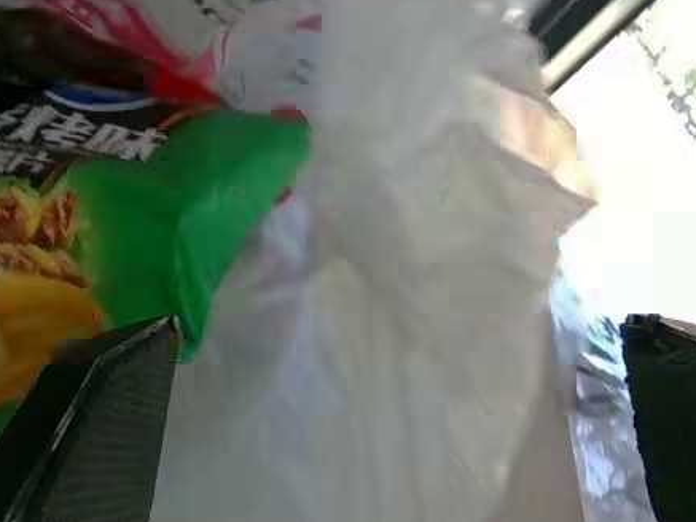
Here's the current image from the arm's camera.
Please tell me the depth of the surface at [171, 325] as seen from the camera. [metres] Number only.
0.101

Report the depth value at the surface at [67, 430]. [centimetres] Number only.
6.4

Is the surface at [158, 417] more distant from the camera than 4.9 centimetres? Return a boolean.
true

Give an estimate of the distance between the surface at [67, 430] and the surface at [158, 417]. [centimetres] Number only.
2.9

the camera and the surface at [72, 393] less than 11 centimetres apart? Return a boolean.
true

